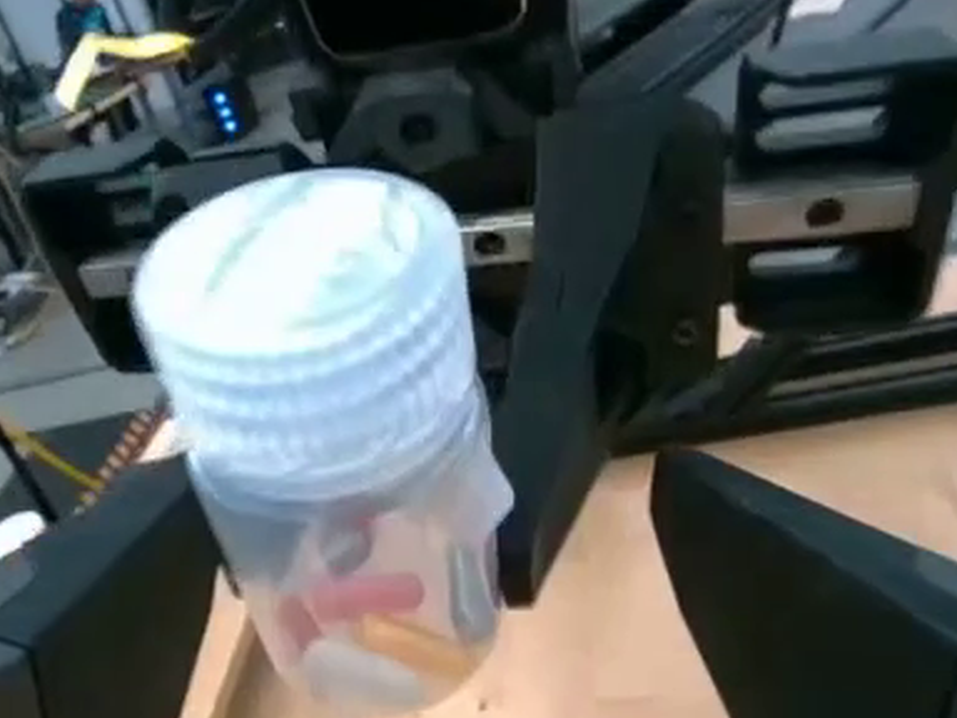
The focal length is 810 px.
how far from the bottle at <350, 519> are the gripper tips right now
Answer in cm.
approx 3.4 centimetres
